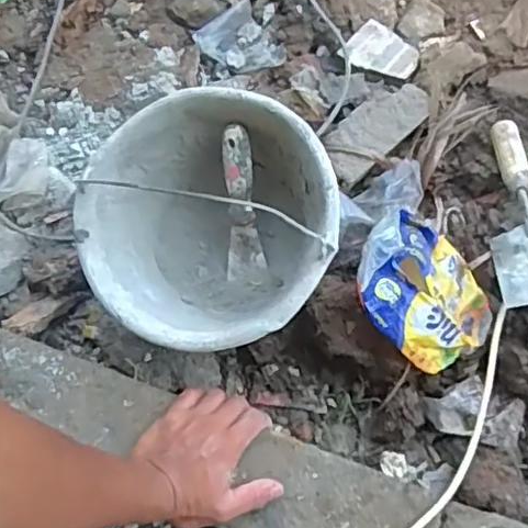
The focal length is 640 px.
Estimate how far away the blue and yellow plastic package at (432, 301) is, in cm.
72.0
